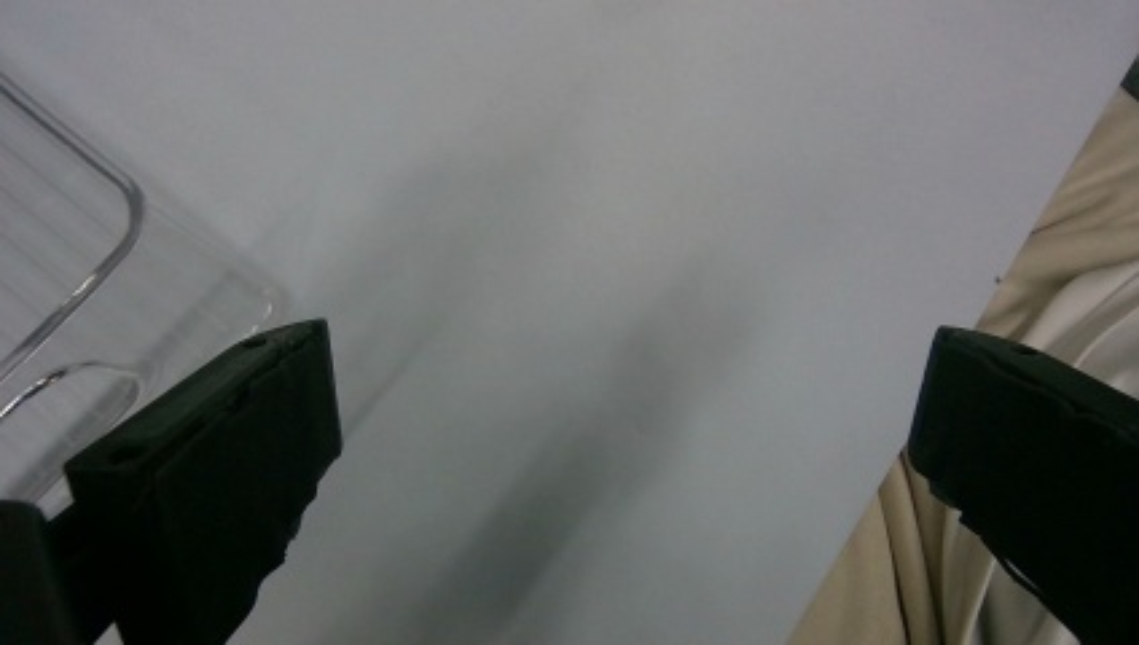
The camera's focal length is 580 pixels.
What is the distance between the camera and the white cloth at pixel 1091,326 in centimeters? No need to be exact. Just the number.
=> 25
